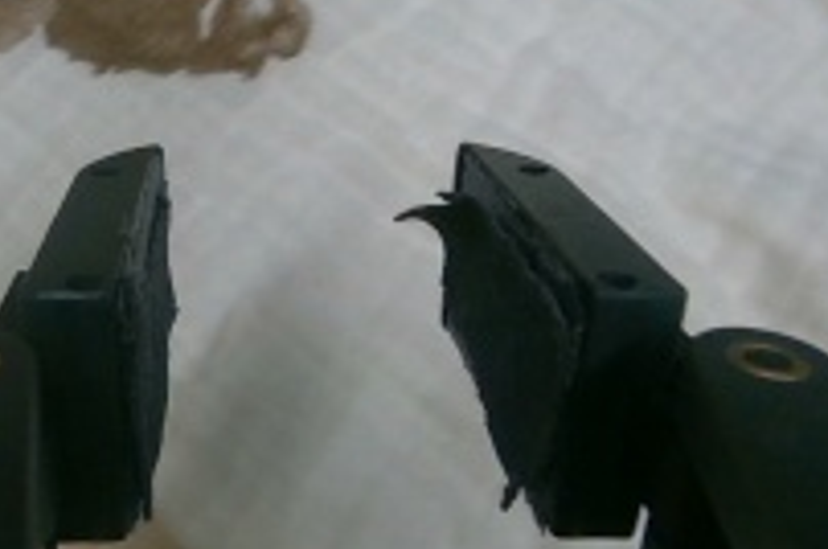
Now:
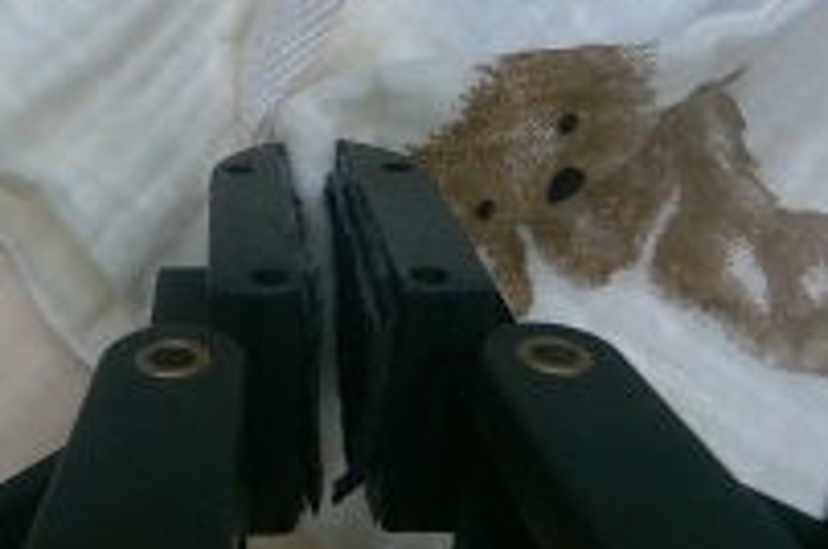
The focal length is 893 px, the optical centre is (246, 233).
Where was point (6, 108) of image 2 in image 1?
hidden
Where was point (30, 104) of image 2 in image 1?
hidden
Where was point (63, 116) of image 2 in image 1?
hidden
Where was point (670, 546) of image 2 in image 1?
on the gripper
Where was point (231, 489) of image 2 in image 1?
on the gripper
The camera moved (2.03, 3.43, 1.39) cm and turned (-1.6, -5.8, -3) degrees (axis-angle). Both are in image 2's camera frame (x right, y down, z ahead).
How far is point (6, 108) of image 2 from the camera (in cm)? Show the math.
Match in image 1: hidden, so can't triangulate
Depth by eye: about 10.3 cm
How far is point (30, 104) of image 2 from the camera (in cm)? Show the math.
Match in image 1: hidden, so can't triangulate
Depth by eye: about 10.4 cm
